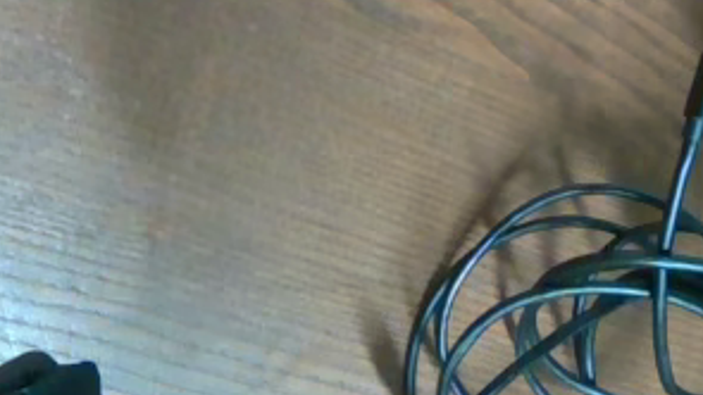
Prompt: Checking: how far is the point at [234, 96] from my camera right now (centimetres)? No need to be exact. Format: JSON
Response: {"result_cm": 29}

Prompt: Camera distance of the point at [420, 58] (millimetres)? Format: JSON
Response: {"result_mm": 308}

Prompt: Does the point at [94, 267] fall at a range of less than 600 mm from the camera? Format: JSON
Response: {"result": true}

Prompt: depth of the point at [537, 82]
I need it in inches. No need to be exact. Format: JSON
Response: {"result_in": 13}

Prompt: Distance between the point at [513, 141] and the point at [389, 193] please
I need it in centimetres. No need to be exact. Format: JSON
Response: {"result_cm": 6}

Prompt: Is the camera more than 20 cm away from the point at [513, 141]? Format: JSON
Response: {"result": true}

